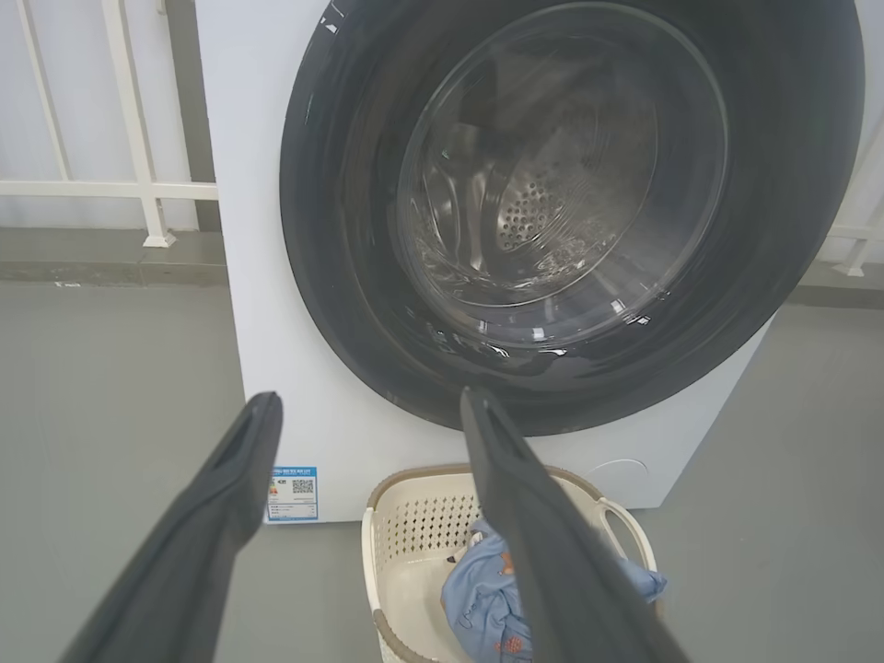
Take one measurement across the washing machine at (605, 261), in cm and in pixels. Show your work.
True span ≈ 51.4 cm
Opposite edges: (226, 261), (810, 261)
Span in the image = 810 - 226 = 584 px
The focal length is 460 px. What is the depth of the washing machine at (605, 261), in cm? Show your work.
Distance from the camera = focal length · true span / span in the image = 460 · 51.4 / 584 = 40.5 cm
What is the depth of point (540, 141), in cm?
41.1
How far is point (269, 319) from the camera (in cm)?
43.0
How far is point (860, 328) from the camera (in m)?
1.250
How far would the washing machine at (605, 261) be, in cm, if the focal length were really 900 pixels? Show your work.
Distance from the camera = focal length · true span / span in the image = 900 · 51.4 / 584 = 79.2 cm
